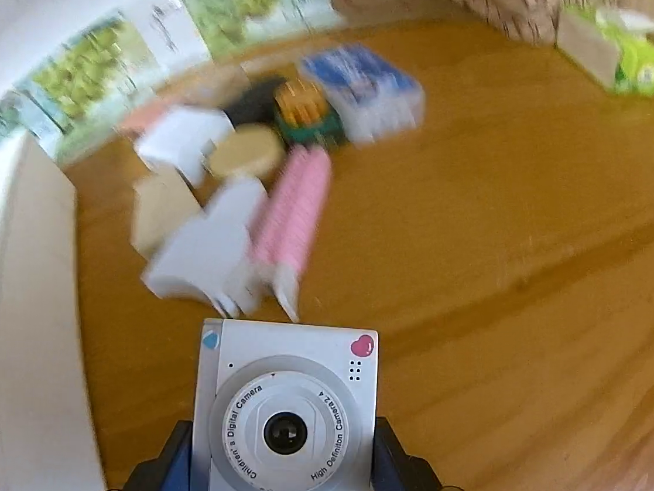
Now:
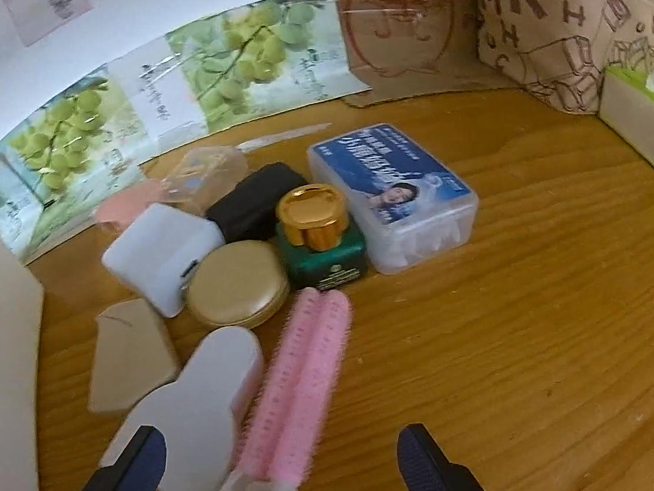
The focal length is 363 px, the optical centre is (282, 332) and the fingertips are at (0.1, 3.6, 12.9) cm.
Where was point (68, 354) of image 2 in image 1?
[103, 225]
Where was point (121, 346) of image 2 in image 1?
[157, 198]
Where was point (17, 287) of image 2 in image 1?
[57, 182]
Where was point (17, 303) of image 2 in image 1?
[58, 195]
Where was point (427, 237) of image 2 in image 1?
[387, 117]
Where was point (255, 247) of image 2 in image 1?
[258, 126]
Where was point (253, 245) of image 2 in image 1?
[257, 125]
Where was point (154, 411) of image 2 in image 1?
[185, 234]
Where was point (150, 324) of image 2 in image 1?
[178, 183]
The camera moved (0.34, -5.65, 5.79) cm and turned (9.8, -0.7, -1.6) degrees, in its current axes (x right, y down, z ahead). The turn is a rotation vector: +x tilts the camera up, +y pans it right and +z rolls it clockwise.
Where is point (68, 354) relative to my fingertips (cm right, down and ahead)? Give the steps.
Same point in image 1: (103, 225)
Lens distortion: too large to triangulate
Depth by eye: about 20.8 cm
Right of the camera: about -14.1 cm
Down from the camera: about 1.4 cm
From the fingertips = (right, down, depth) - fingertips = (-14.1, 1.4, 20.8) - (0.1, 3.6, 12.9) = (-14.2, -2.2, 7.9) cm
Between the fingers? no
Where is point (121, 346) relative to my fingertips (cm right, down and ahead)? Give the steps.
Same point in image 1: (157, 198)
Lens distortion: too large to triangulate
Depth by eye: about 16.5 cm
Right of the camera: about -7.9 cm
Down from the camera: about 0.7 cm
From the fingertips = (right, down, depth) - fingertips = (-7.9, 0.7, 16.5) - (0.1, 3.6, 12.9) = (-8.0, -2.9, 3.6) cm
Between the fingers? no
